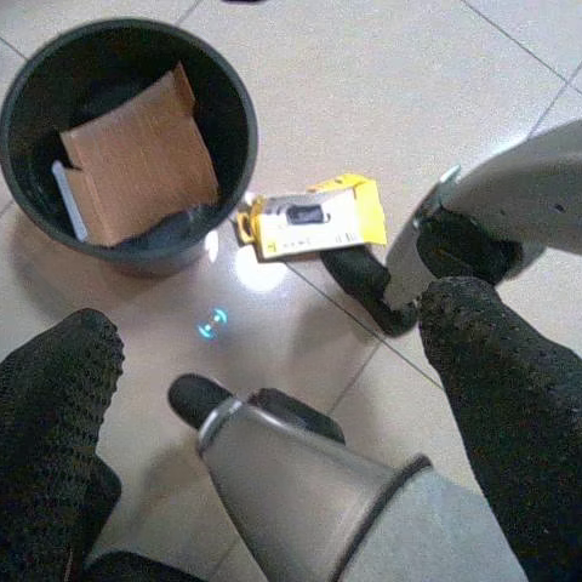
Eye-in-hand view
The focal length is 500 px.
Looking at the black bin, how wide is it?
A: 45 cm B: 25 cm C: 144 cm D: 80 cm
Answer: B: 25 cm
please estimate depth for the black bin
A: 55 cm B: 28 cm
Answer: A: 55 cm
